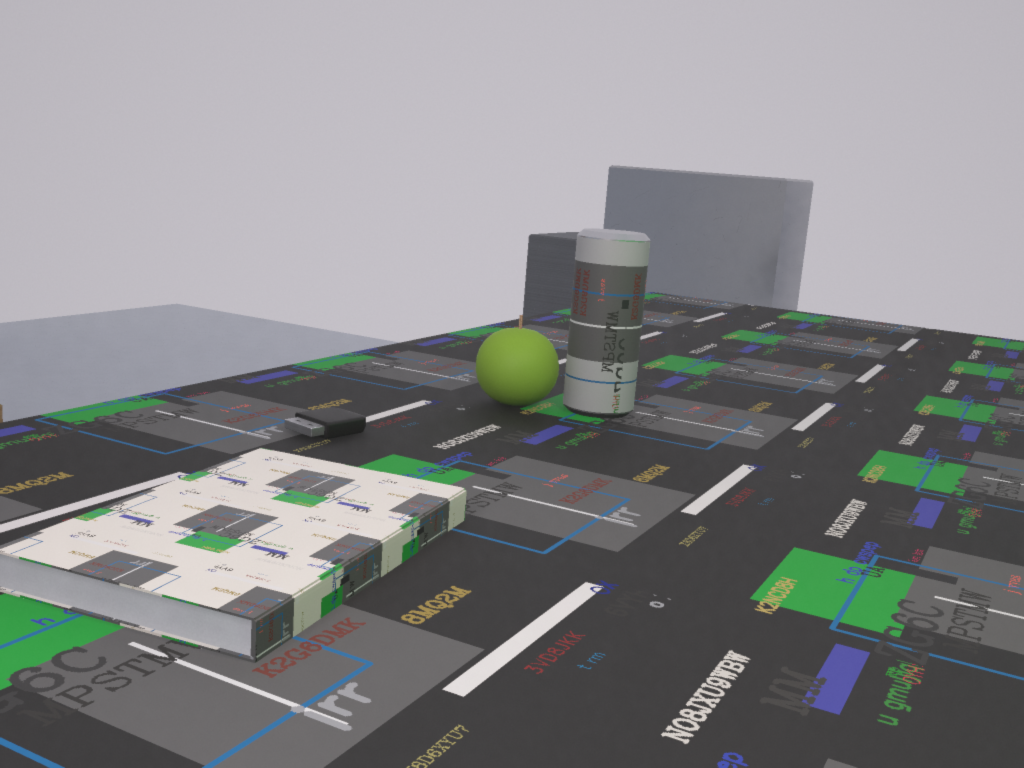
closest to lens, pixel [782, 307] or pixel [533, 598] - pixel [533, 598]
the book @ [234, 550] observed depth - 432 millimetres
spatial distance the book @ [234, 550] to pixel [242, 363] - 4703 millimetres
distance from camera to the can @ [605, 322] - 760 millimetres
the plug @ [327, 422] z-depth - 665 millimetres
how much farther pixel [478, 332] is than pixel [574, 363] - 338 millimetres
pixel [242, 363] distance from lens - 4989 millimetres
